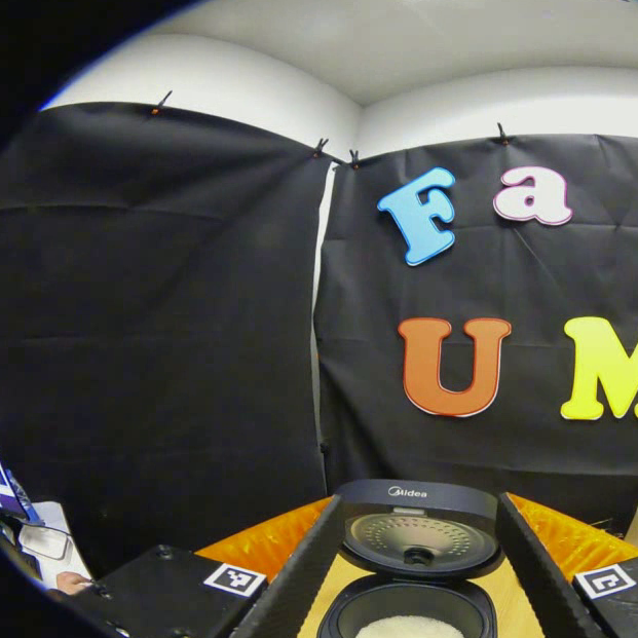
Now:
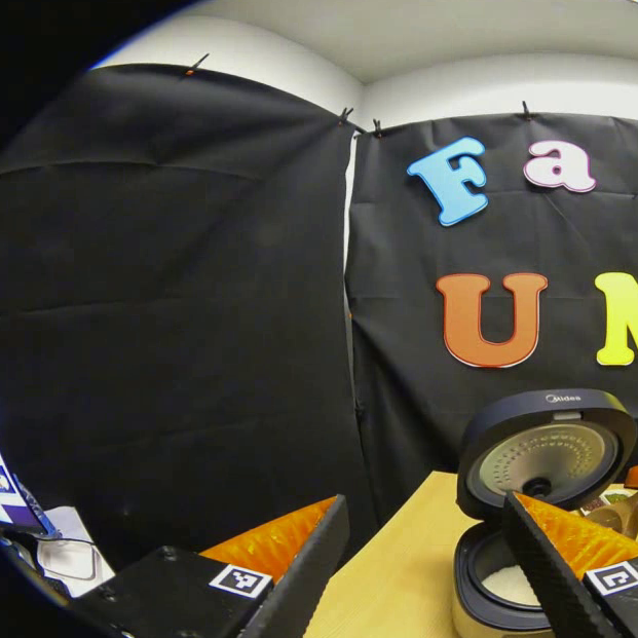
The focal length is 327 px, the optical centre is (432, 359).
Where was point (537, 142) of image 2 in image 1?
[511, 169]
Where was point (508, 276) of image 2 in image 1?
[469, 322]
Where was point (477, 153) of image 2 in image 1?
[446, 185]
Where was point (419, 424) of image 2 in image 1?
[378, 465]
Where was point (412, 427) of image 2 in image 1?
[372, 466]
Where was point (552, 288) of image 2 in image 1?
[516, 334]
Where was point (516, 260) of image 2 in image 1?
[480, 303]
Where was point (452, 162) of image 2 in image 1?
[422, 196]
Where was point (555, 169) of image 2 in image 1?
[528, 199]
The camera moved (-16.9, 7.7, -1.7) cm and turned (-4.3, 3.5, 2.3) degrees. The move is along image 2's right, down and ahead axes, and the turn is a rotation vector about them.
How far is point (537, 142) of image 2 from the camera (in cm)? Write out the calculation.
Same point in image 1: (511, 169)
Lens distortion: too large to triangulate
Depth ≈ 78.1 cm
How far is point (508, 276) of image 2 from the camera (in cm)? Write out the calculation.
Same point in image 1: (469, 322)
Lens distortion: too large to triangulate
Depth ≈ 87.3 cm
